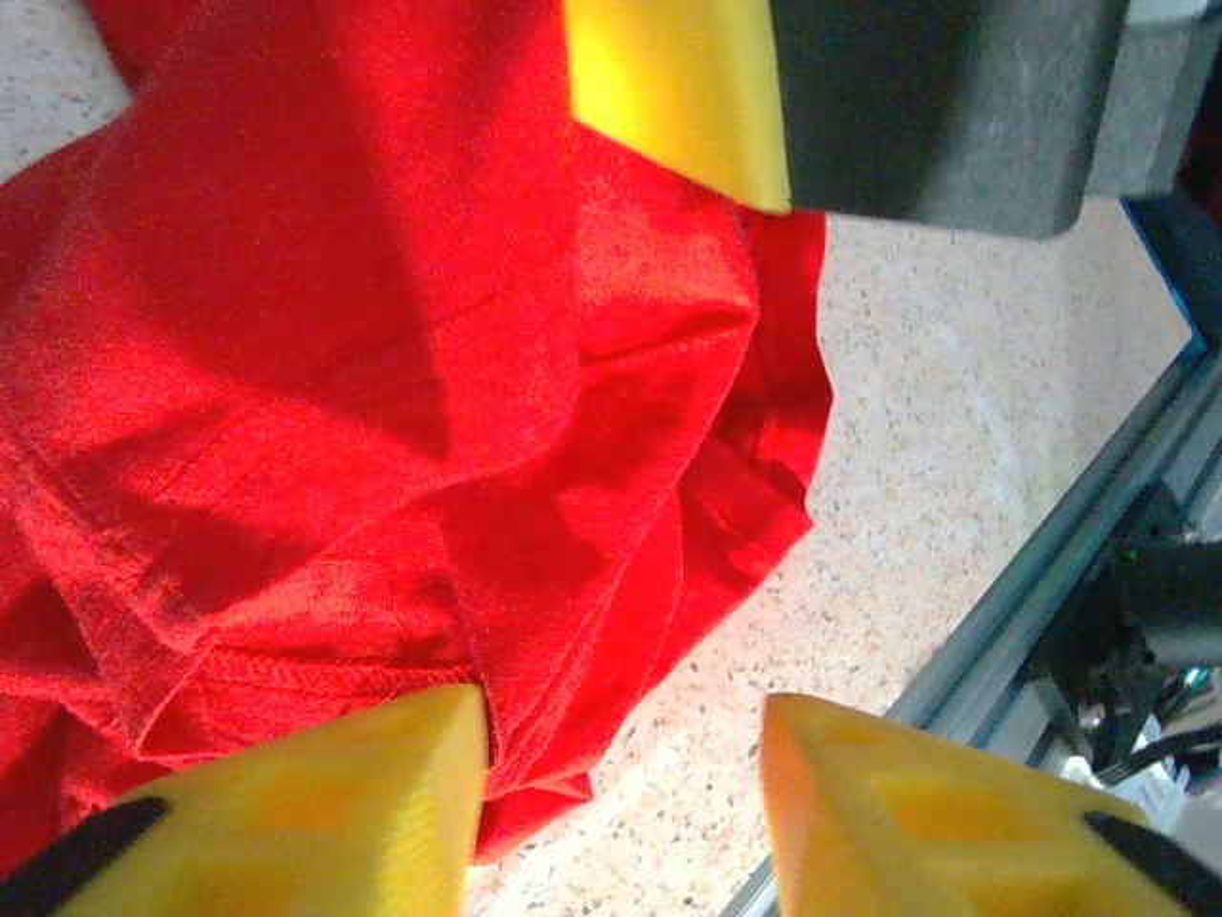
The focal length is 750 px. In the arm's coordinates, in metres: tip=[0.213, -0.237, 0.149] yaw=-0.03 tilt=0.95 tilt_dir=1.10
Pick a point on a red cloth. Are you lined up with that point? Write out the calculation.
Red cloth: at (405, 390)
Spot straight below the gripper: (367, 728)
Offset right in the picture ≈ -0.029 m, after correcting for the viewing angle (in raw pixels, the point is right of the landing spot)
Offset up in the picture ≈ 0.042 m
Picture right, in the arm's axes = (cos(yaw), sin(yaw)) = (cos(-0.03), sin(-0.03)) = (1.000, -0.030)
Picture up, in the arm's axes = (-sin(yaw), cos(yaw)) = (0.030, 1.000)
Move = offset right · picture right + offset up · picture up = -0.029 · (1.000, -0.030) + 0.042 · (0.030, 1.000) = (-0.028, 0.043) m
New position = tip + move = (0.213, -0.237) + (-0.028, 0.043) = (0.185, -0.194) m
Distance to move = √((-0.028)² + 0.043²) = 0.051 m
Lined up (within 0.02 m)? 0.051 ≥ 0.02, so no
